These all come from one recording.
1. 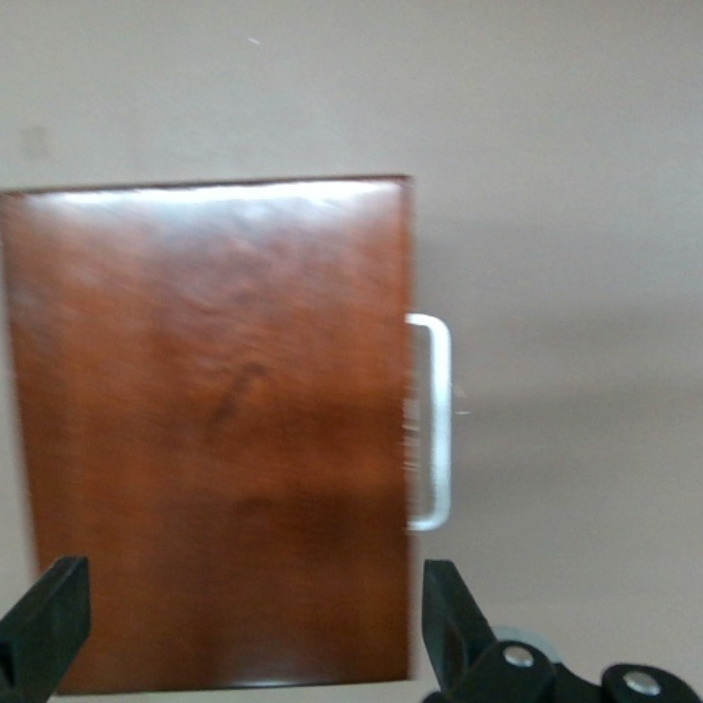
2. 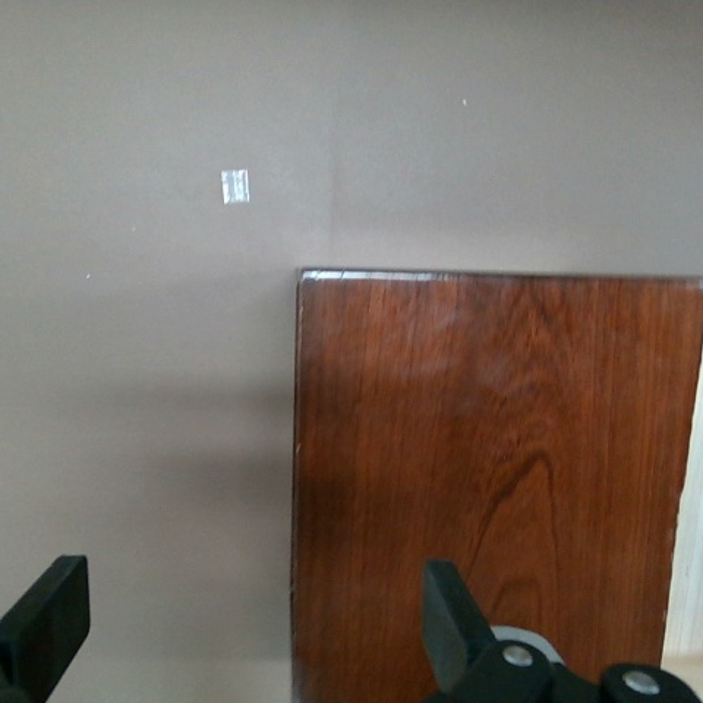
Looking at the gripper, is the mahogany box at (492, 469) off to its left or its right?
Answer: Right.
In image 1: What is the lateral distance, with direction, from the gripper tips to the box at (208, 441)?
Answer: Left by 44 mm.
